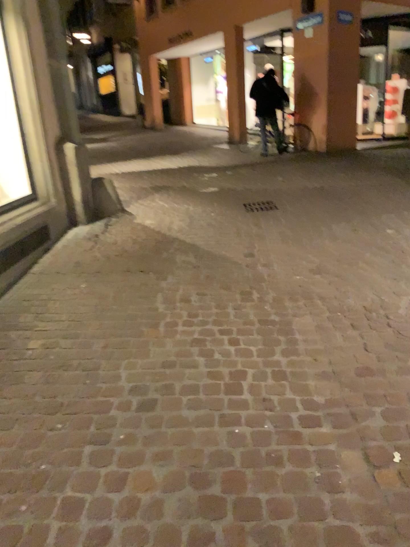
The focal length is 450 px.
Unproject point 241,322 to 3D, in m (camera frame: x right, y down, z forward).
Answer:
(0.22, 0.33, 2.68)

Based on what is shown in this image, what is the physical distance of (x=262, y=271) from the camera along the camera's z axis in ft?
11.1

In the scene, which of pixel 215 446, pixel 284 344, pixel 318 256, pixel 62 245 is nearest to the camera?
pixel 215 446

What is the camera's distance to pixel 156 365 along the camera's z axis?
2305mm

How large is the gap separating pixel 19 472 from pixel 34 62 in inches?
146

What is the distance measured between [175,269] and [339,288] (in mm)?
1246

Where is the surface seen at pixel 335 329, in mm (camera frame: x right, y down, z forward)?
(739, 347, 2555)

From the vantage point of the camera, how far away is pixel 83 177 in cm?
490

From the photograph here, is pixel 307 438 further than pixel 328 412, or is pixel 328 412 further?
pixel 328 412

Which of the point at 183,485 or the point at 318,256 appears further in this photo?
the point at 318,256

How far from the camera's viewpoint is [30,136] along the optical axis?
422cm

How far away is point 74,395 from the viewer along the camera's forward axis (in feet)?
6.90

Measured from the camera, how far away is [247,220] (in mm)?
4676

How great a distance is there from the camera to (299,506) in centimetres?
151

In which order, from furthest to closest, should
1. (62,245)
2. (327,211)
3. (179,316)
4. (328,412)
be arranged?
1. (327,211)
2. (62,245)
3. (179,316)
4. (328,412)

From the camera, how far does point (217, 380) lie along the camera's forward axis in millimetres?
2170

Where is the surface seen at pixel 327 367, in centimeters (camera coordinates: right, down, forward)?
(60, 49, 222)

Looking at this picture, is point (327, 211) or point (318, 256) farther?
point (327, 211)

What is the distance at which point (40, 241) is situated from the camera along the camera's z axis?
13.0 feet

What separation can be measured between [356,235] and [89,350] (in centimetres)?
262

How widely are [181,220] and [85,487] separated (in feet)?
11.3

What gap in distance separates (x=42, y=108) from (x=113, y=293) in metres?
2.19

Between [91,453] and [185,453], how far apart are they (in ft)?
1.21
